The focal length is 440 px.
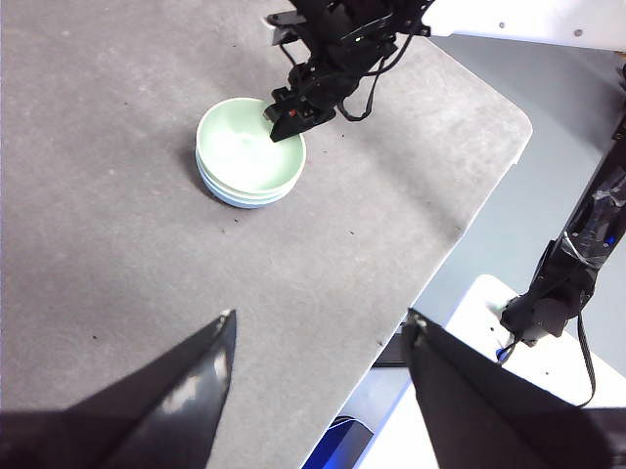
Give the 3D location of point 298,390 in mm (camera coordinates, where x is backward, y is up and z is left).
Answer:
(-509, -178, 25)

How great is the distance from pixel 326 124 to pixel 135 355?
460 millimetres

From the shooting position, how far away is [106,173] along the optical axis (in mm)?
581

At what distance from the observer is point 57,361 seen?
17.83 inches

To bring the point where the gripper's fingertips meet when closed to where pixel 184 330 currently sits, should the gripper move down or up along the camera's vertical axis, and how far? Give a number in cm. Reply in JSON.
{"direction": "down", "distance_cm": 8.2}

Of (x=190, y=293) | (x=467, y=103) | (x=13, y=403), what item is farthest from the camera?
(x=467, y=103)

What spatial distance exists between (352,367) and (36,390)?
1.093 feet

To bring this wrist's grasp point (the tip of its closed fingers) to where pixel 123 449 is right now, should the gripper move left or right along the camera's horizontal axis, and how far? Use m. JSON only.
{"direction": "left", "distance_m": 0.031}

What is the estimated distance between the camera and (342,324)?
56.5cm

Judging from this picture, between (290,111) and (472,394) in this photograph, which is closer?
(472,394)

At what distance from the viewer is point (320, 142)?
28.21 inches

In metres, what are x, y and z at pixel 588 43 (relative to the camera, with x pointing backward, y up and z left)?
(-0.428, 0.185, -0.258)

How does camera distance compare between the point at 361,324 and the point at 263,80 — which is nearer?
the point at 361,324

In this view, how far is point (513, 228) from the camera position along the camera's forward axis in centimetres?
185.9

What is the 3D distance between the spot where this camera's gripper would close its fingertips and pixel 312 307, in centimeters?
43.9

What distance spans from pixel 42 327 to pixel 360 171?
0.47 m

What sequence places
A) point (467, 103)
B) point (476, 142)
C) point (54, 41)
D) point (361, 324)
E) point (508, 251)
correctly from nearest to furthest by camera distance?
1. point (361, 324)
2. point (54, 41)
3. point (476, 142)
4. point (467, 103)
5. point (508, 251)

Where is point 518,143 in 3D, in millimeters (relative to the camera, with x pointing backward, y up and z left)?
(-858, 177, -382)

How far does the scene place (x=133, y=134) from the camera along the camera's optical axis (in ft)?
2.04

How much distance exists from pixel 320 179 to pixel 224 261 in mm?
205

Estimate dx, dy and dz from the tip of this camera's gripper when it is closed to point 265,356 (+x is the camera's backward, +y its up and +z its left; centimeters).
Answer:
(-38.5, -11.4, 6.4)

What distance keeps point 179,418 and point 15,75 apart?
0.71 metres

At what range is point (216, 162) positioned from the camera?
57.4 centimetres

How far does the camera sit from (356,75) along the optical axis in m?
0.49

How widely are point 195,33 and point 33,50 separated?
0.808 feet

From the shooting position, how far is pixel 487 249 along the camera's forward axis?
1766 mm

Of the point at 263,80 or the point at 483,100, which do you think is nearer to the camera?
the point at 263,80
